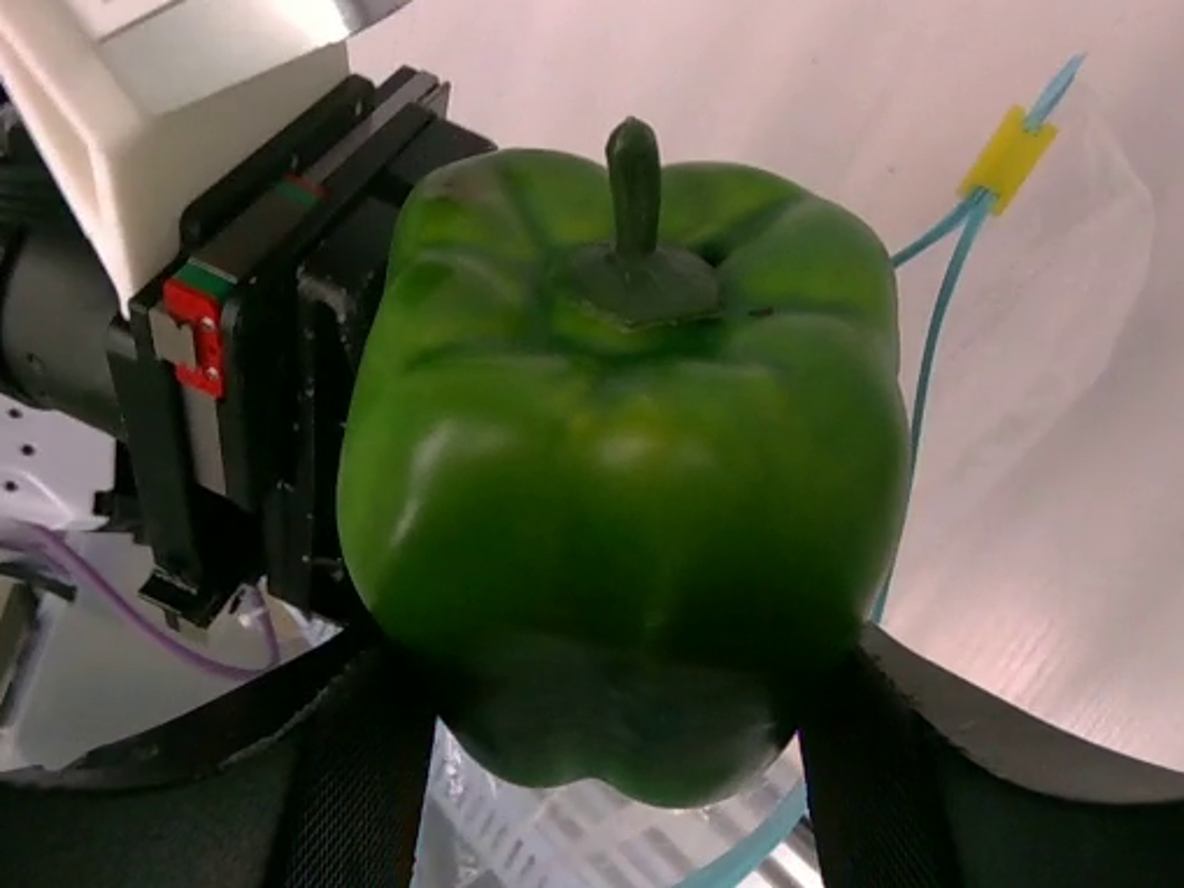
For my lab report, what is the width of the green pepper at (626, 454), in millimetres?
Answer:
The green pepper at (626, 454) measures 69 mm across.
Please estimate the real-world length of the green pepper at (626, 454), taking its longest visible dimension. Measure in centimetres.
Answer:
In real life, the green pepper at (626, 454) is about 10 cm long.
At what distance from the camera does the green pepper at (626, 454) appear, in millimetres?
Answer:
Measured from the camera, the green pepper at (626, 454) is 101 mm away.
